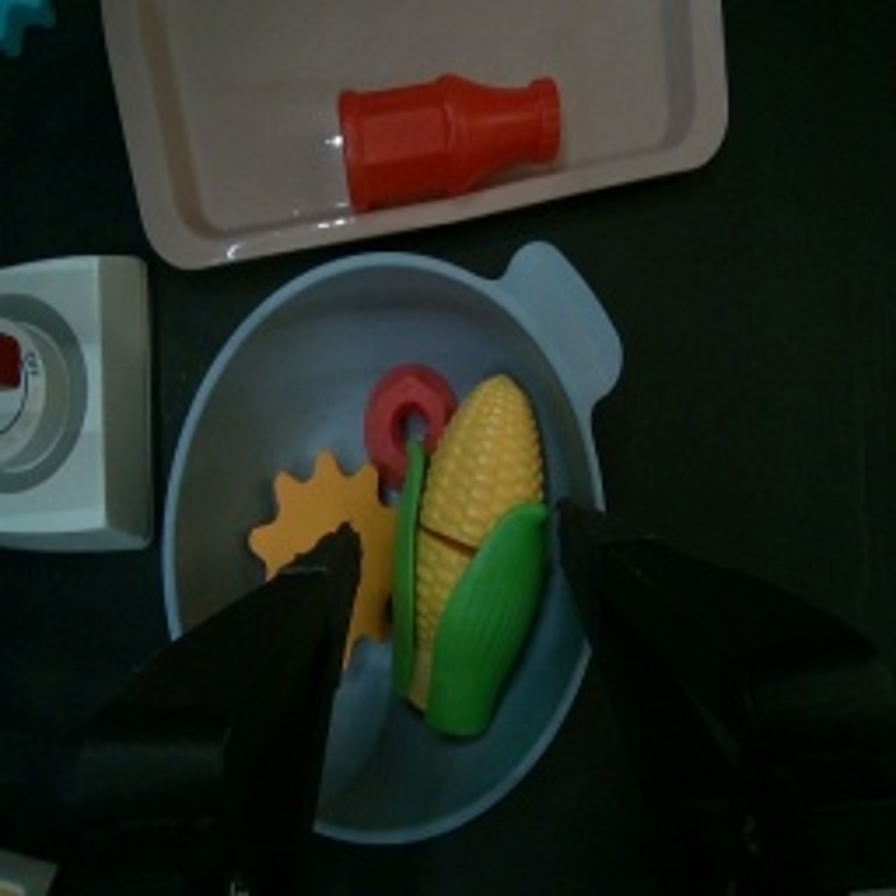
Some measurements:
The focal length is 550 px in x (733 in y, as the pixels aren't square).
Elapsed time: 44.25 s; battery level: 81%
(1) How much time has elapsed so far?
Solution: 44.25 s
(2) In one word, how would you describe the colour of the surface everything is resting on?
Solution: Black
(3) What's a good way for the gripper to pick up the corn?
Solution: Grip gently across its sides, then lift.
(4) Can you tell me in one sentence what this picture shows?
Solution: Two dark gripper fingers reach over a blue-grey bowl holding a toy corn cob, an orange gear-like shape and a red ring, with a red bottle-shaped object on a pale tray behind it.
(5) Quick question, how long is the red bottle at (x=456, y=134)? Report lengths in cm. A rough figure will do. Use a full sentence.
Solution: The overall length of the red bottle at (x=456, y=134) works out to 8 centimetres.
